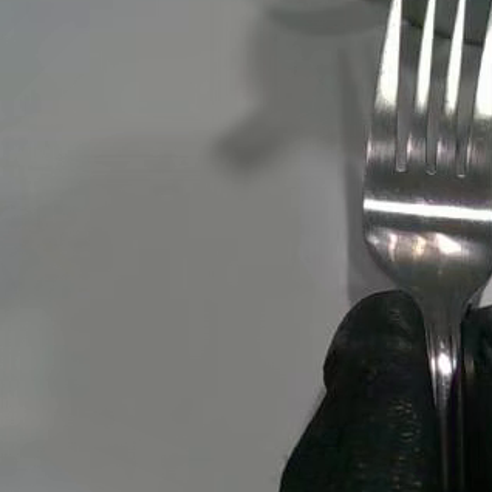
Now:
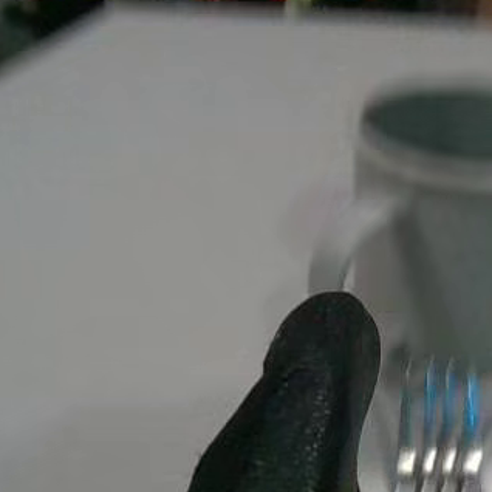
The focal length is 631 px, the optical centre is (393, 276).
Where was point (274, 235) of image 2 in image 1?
out of view
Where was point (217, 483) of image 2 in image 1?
on the gripper
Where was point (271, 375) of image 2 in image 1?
on the gripper
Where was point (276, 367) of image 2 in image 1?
on the gripper
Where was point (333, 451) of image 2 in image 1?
on the gripper
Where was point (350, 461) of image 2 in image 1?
on the gripper
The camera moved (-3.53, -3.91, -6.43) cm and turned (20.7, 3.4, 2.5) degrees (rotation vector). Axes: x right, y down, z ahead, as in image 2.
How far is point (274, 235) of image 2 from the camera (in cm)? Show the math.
Same point in image 1: out of view, so can't triangulate
Depth ≈ 28.2 cm
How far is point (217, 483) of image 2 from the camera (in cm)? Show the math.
Same point in image 1: it moves with the camera, so can't triangulate
Depth ≈ 6.2 cm
